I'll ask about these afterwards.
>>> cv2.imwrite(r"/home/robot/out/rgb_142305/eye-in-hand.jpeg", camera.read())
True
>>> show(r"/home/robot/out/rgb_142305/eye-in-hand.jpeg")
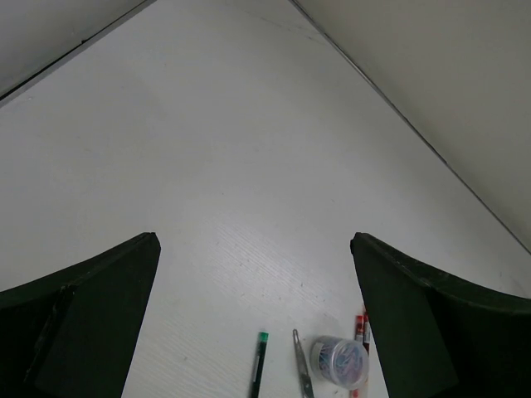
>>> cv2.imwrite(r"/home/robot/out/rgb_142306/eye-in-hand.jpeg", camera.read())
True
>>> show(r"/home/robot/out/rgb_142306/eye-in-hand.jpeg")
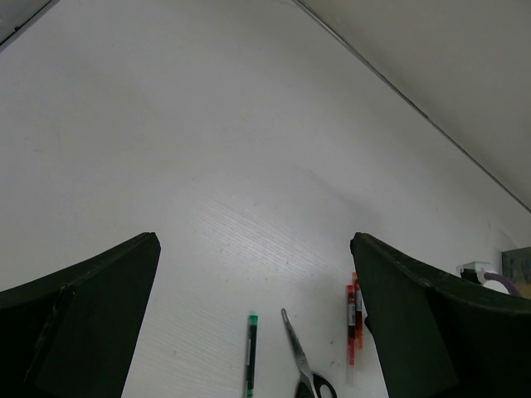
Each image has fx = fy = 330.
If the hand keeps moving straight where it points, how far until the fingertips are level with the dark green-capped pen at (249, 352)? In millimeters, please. 26 millimeters forward.
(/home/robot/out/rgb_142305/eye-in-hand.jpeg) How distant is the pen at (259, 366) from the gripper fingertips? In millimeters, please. Something like 312 millimeters.
